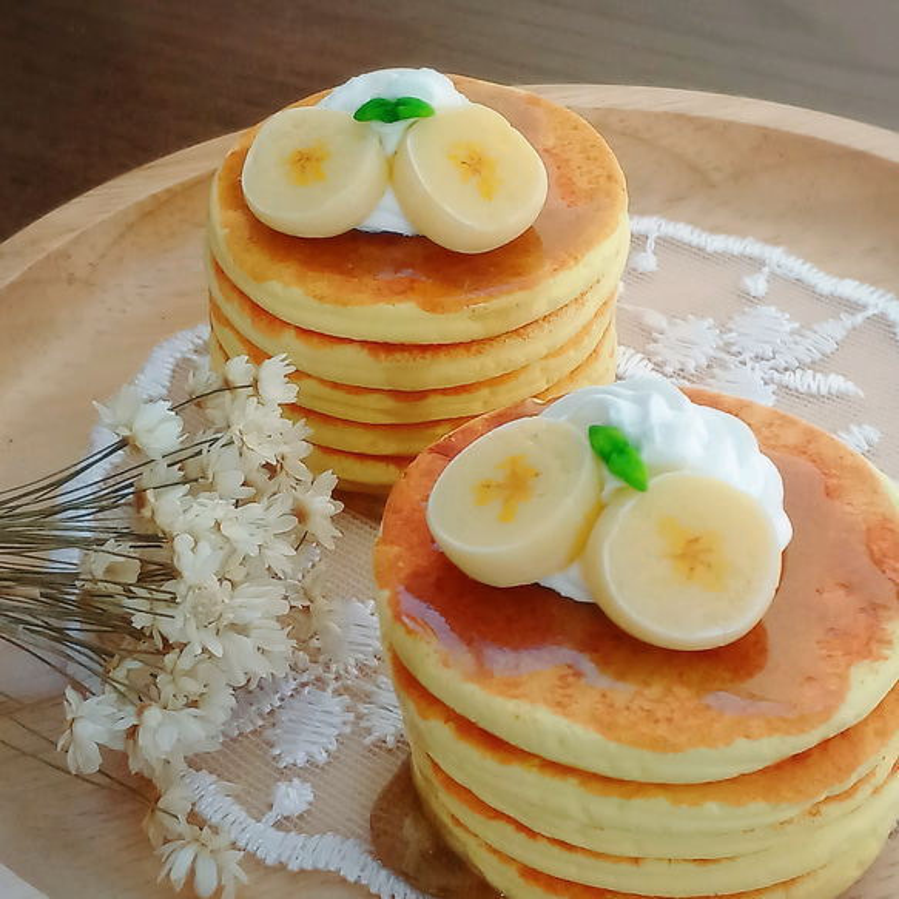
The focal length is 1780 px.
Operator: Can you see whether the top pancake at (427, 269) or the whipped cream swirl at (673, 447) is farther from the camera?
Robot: top pancake
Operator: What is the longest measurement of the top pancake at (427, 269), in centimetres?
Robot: 4.8
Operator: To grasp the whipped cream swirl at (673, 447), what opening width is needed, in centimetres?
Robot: 2.4
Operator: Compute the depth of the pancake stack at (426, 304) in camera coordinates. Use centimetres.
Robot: 21.1
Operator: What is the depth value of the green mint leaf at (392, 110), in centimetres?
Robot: 21.8
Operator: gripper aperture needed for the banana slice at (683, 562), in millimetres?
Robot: 19
